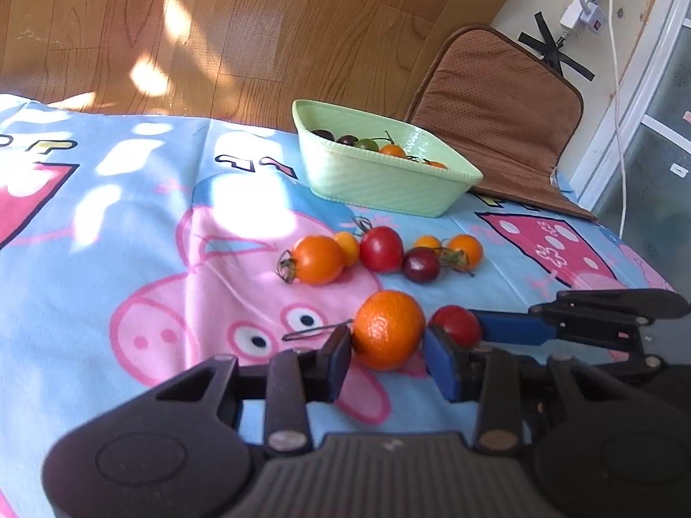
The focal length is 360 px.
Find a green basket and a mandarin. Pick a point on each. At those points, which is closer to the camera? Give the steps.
Green basket: at (379, 182), depth ≈ 28.8 cm
Mandarin: at (389, 329), depth ≈ 14.8 cm
Depths: 14.8 < 28.8
Closer to the camera: mandarin
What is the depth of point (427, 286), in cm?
24.2
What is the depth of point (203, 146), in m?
0.301
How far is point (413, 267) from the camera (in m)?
0.234
